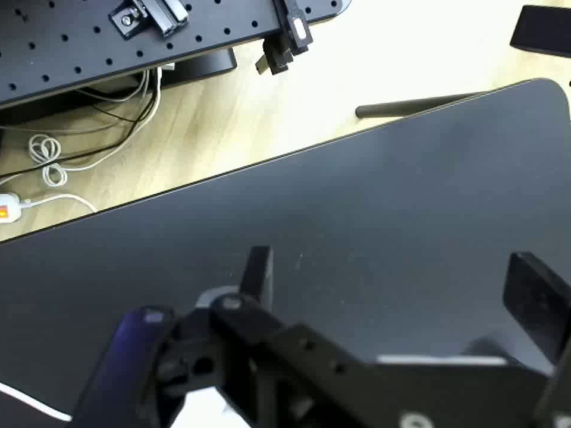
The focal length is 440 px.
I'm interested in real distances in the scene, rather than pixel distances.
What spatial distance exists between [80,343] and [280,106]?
1015mm

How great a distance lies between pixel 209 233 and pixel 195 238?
18mm

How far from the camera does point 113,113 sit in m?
1.301

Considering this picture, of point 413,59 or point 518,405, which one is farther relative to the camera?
point 413,59

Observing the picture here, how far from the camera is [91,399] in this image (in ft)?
0.273

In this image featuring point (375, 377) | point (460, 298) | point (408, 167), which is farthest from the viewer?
point (460, 298)

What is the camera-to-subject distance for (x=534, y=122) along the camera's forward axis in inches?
25.36

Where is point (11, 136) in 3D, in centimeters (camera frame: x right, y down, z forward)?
(-75.5, -21.4, 124.9)

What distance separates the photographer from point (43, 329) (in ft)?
1.799

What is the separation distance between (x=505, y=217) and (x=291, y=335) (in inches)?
26.11

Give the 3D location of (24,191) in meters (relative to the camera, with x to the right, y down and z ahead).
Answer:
(-0.739, -0.063, 1.281)

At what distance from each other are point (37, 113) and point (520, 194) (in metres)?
1.216

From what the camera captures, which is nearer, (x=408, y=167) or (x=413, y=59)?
(x=408, y=167)

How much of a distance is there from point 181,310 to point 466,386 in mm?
531

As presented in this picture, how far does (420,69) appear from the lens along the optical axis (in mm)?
1481

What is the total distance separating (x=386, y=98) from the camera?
1475 millimetres

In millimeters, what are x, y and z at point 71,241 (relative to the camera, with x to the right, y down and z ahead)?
(-255, 33, 538)

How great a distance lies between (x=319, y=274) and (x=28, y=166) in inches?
40.84

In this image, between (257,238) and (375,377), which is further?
(257,238)

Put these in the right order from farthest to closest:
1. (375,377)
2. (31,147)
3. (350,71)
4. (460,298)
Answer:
(350,71) > (31,147) > (460,298) > (375,377)

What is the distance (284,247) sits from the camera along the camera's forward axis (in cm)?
59.6

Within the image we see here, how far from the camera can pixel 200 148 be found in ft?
4.522

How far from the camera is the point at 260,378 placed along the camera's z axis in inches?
3.81
